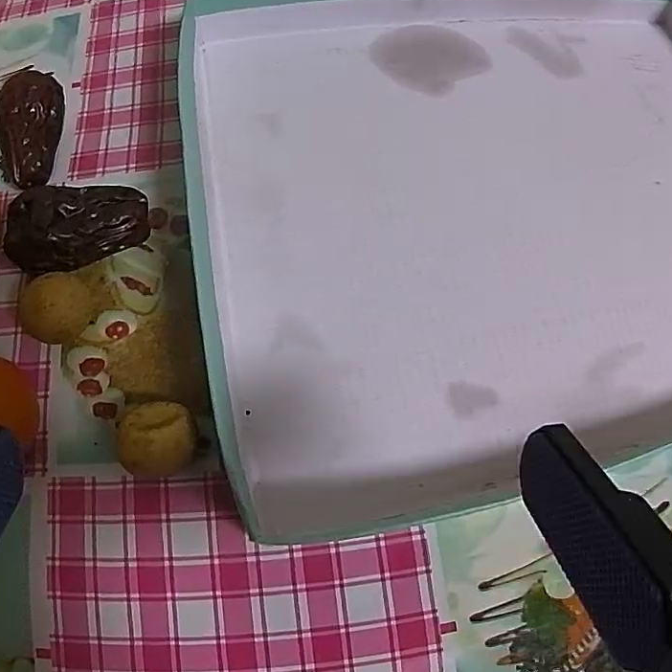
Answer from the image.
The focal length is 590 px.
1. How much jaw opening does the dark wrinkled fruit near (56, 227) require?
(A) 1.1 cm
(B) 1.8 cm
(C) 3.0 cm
C
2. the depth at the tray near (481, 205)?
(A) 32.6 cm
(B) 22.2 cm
B
